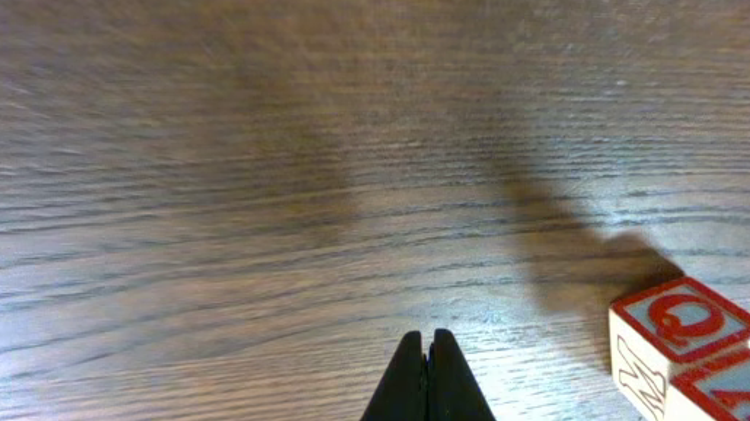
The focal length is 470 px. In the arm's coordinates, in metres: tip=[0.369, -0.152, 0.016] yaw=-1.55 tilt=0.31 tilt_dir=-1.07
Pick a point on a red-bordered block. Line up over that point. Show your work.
Red-bordered block: at (746, 404)
Going straight down, the gripper lands at: (399, 288)
Offset right in the picture ~ 0.069 m
Offset up in the picture ~ -0.015 m
Picture right, in the arm's axes = (cos(yaw), sin(yaw)) = (cos(-1.55), sin(-1.55)) = (0.021, -1.000)
Picture up, in the arm's axes = (-sin(yaw), cos(yaw)) = (1.000, 0.021)
Move = offset right * picture right + offset up * picture up = 0.069 * (0.021, -1.000) + (-0.015) * (1.000, 0.021) = (-0.014, -0.069) m
Target = tip + move = (0.369, -0.152) + (-0.014, -0.069) = (0.355, -0.221) m
Length of the move = sqrt((-0.014)**2 + (-0.069)**2) = 0.070 m
Lined up before the move (within 0.02 m)? 0.070 >= 0.02, so no
